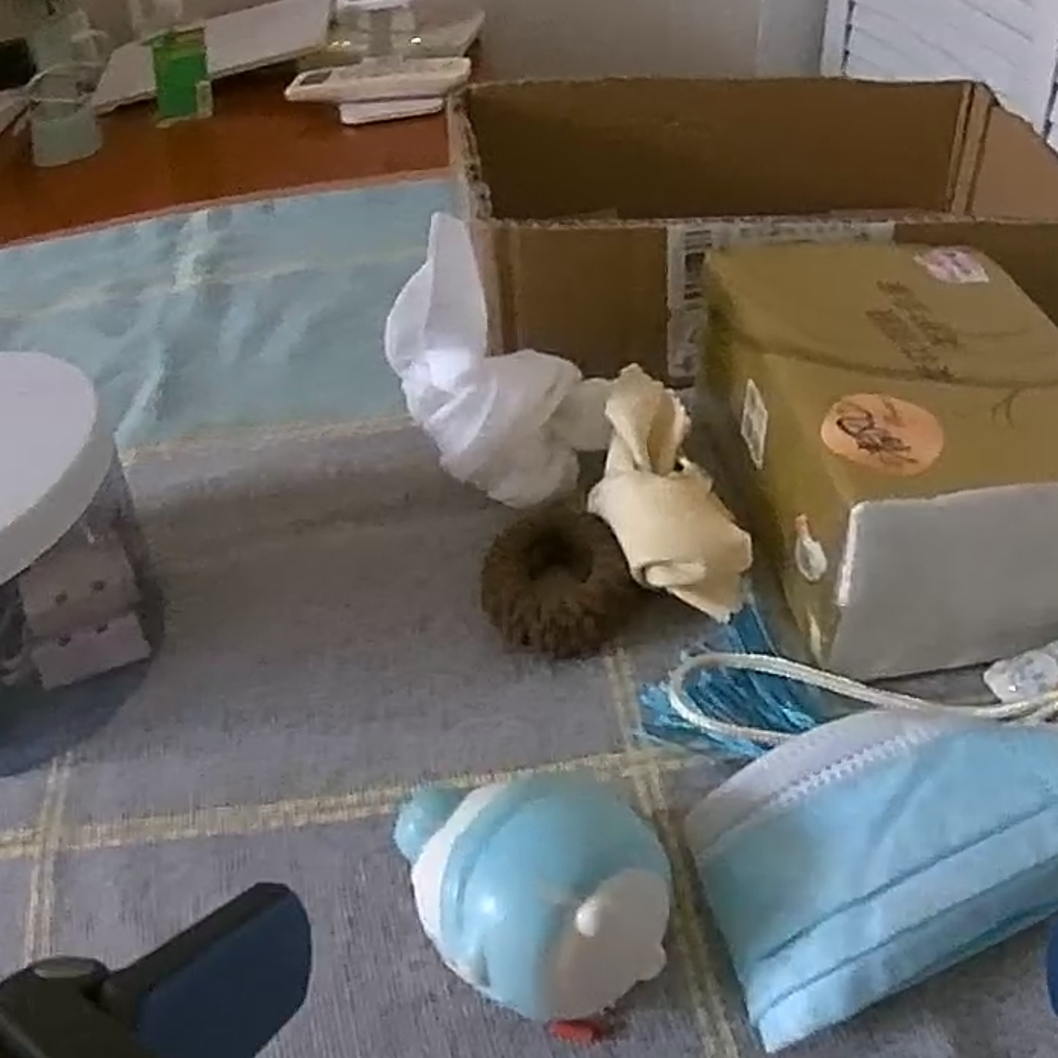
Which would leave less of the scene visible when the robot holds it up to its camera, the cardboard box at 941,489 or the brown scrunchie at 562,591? The cardboard box.
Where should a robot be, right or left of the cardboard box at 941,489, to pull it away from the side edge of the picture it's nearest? Left.
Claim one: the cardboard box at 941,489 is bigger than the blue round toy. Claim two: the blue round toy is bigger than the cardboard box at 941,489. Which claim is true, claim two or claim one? Claim one.
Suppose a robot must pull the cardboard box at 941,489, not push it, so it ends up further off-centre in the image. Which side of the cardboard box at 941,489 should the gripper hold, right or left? Right.
